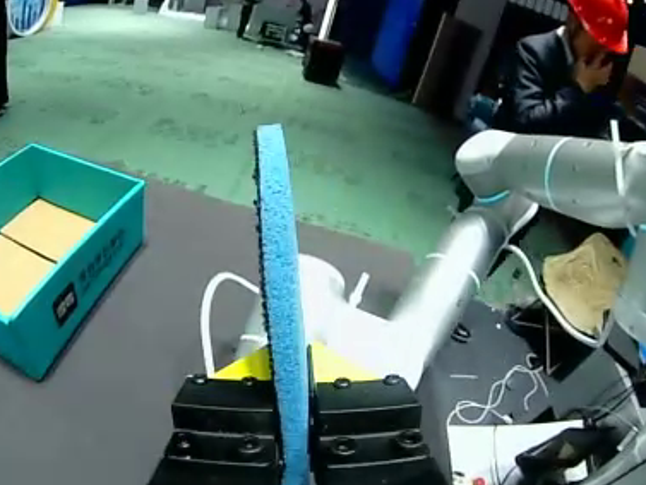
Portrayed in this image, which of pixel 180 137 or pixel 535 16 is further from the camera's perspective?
pixel 535 16

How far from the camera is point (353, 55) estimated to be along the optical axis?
5870mm

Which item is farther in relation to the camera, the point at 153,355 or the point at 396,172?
the point at 396,172

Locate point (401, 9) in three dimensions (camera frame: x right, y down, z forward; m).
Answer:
(1.395, -3.965, 5.201)

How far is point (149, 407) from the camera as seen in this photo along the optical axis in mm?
427

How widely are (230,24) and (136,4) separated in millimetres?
2169

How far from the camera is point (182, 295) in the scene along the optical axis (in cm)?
60.4

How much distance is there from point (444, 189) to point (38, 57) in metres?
5.538

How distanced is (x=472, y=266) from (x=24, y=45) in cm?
656.6

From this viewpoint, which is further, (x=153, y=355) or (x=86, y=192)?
(x=86, y=192)

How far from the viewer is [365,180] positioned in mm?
3061

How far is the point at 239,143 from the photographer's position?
2.952m

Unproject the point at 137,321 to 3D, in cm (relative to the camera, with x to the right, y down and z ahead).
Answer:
(-30.0, 13.4, 53.0)

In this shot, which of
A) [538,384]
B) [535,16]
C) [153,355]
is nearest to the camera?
[153,355]

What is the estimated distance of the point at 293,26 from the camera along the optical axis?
582.4cm

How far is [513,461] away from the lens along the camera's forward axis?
0.703 m

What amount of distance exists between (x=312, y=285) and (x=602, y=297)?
206.4 centimetres

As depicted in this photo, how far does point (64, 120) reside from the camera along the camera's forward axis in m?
2.412

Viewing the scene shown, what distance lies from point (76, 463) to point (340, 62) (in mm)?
5612

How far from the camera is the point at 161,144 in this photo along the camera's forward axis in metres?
2.570

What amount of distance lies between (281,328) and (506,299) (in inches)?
97.57

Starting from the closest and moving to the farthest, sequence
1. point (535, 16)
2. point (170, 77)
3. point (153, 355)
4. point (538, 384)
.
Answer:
1. point (153, 355)
2. point (538, 384)
3. point (170, 77)
4. point (535, 16)

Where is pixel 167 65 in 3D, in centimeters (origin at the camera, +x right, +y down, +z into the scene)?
(-208.0, -231.7, 409.6)
